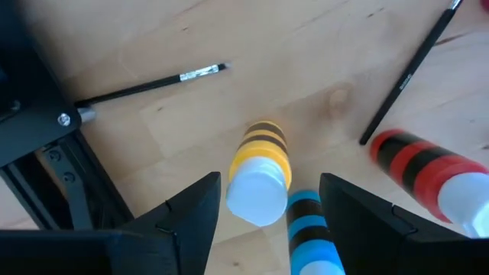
Taking the red-striped bottle at (428, 172) as reference, the blue-striped bottle at (310, 228) appears on the left side in the photo.
Sliding the red-striped bottle at (428, 172) over to the blue-striped bottle at (310, 228) would move it in the image in this vertical direction: down.
